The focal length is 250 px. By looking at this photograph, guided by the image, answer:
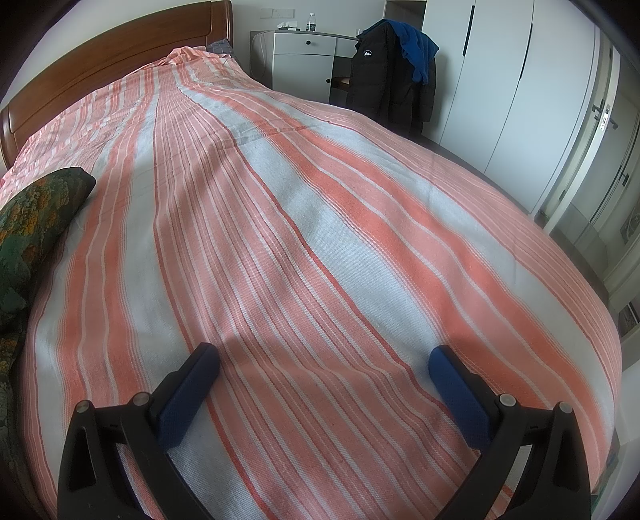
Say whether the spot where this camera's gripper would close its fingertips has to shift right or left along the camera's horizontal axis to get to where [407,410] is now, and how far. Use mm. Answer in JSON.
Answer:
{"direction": "right", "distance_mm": 35}

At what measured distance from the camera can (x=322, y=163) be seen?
7.26 inches

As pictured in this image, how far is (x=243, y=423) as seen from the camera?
79mm

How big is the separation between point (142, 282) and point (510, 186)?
2.034 meters

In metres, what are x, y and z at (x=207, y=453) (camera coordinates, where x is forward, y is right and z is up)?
(0.067, -0.042, -0.066)

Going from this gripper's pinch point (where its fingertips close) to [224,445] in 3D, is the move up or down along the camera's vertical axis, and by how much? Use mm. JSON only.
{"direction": "down", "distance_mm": 27}

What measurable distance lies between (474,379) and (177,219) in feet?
0.595

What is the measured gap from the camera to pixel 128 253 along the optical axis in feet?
0.395

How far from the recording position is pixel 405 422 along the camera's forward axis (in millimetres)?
84

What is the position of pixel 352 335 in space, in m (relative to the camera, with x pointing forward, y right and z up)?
(0.108, 0.014, -0.027)

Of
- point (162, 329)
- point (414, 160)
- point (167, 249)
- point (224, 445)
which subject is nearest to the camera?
point (224, 445)

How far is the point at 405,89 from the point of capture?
1.128 metres

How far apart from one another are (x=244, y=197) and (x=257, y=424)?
0.134 metres

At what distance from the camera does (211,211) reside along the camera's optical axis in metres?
0.147

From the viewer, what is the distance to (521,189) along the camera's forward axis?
4.193ft

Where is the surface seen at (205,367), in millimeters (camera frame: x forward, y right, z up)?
(83, -45, -36)

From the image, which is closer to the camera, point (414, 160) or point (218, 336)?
point (218, 336)

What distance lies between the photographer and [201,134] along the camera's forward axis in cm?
22.5

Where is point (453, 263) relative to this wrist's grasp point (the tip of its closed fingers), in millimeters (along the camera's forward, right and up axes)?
(0, 75, 43)

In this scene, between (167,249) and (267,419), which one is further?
(167,249)

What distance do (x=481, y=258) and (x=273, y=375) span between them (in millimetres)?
135

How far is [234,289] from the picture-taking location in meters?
0.117

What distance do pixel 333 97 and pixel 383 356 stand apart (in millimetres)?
1722

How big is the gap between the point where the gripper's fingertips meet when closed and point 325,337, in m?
0.024

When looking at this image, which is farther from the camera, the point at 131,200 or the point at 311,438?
the point at 131,200

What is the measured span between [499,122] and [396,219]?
1.862 m

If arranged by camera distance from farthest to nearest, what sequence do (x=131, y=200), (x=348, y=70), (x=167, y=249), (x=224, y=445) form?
(x=348, y=70) → (x=131, y=200) → (x=167, y=249) → (x=224, y=445)
